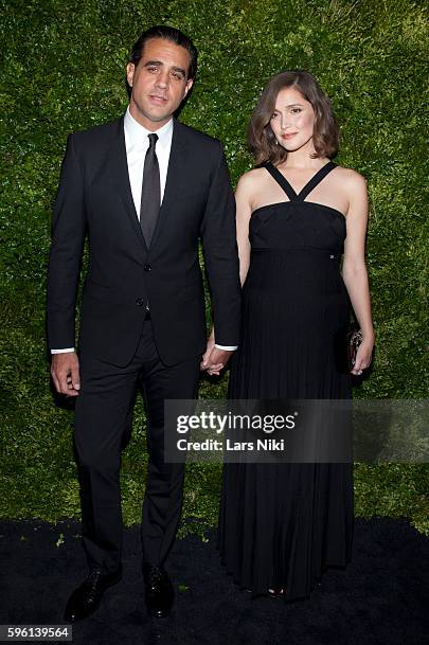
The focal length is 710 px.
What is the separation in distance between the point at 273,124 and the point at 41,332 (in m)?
1.58

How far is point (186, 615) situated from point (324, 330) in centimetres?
139

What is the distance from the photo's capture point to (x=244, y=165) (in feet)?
11.4

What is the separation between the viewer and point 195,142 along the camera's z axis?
2854 millimetres

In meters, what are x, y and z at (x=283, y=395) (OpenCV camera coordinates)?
(0.30, 0.31, 3.06)

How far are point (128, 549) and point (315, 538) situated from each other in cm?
98

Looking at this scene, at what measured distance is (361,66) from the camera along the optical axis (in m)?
3.39

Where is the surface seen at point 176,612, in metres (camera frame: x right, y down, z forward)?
(-0.17, 1.29, 3.15)

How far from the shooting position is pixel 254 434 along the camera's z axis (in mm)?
3248

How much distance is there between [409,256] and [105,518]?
1.95 m

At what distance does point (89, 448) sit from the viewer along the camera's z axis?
2.94m

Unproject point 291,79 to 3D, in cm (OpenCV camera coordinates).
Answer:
(33, -102, 300)

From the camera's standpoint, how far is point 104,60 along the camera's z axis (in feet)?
11.0

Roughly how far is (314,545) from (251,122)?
6.29ft

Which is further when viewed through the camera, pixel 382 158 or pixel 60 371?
pixel 382 158

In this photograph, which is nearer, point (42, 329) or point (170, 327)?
point (170, 327)

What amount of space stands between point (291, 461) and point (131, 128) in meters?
1.56

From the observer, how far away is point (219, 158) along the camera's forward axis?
2.86 meters

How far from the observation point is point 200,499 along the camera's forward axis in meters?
3.90

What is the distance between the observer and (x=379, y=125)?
3444 mm

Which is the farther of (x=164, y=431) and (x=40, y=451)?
(x=40, y=451)
